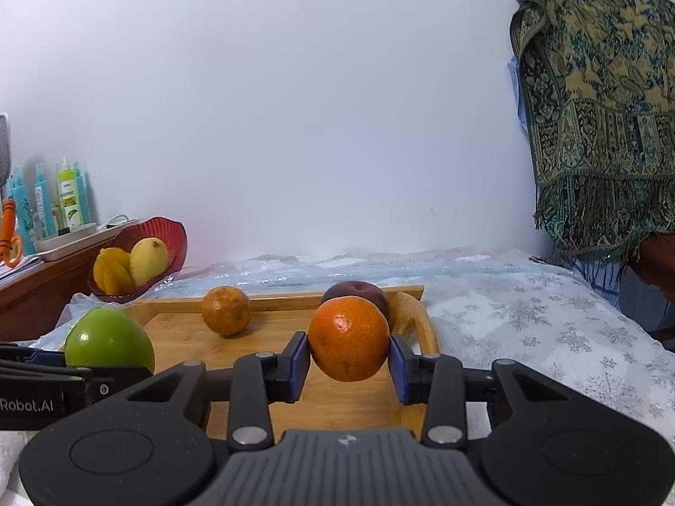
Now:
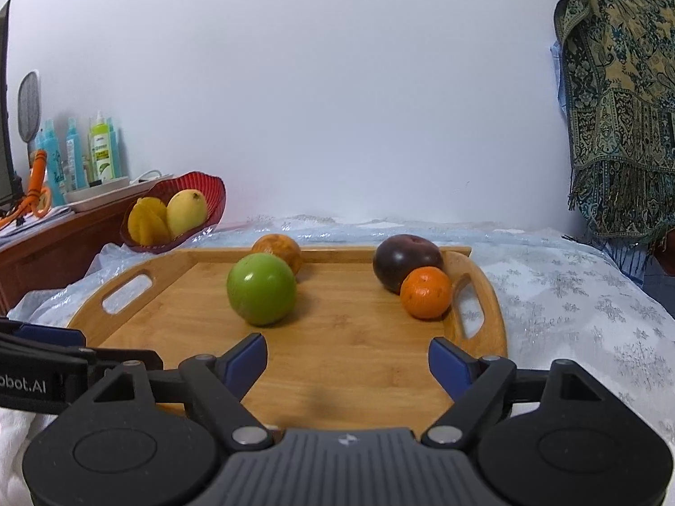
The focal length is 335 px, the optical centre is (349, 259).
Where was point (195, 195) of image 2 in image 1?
[154, 243]
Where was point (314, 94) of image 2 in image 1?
[270, 132]
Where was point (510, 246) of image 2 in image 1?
[472, 276]
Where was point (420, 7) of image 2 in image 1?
[372, 34]
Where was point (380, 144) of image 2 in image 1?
[339, 179]
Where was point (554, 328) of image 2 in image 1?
hidden
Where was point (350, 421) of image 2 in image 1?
hidden
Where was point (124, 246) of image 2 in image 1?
[92, 296]
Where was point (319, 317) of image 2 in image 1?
hidden
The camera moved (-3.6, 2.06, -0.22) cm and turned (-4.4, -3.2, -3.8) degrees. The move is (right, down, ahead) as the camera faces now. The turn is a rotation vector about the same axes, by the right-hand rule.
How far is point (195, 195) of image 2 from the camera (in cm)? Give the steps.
Same point in image 1: (154, 243)
Lens distortion: too large to triangulate
Depth ≈ 49.6 cm
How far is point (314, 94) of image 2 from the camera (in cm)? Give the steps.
Same point in image 1: (270, 132)
Lens distortion: too large to triangulate
Depth ≈ 64.1 cm
